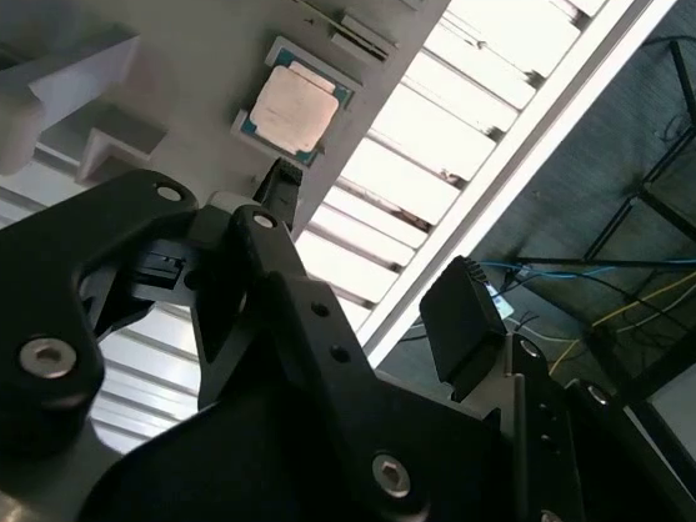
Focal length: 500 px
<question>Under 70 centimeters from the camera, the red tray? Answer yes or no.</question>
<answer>Can't see any red tray.</answer>
<question>Can you estimate how far the cpu at column 294, row 110 is from the surface at column 180, row 40?</question>
<answer>8 centimeters.</answer>
